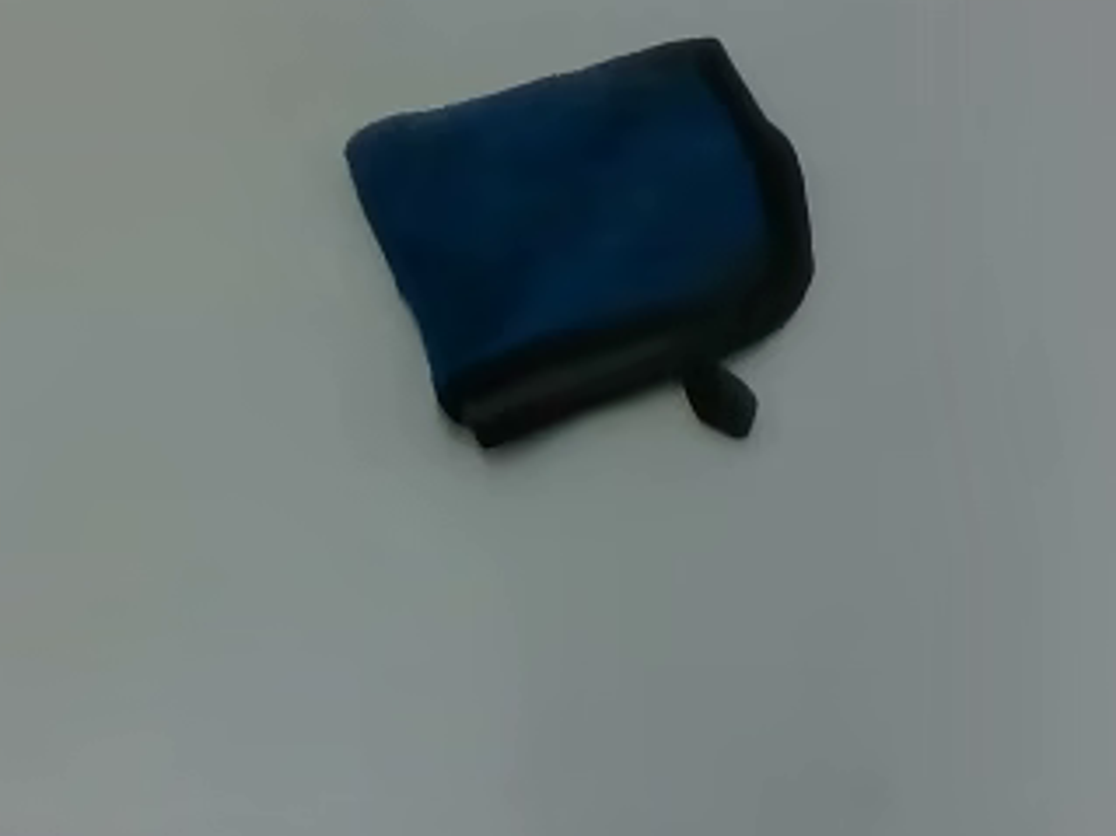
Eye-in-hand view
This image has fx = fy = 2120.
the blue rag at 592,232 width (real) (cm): 11.2
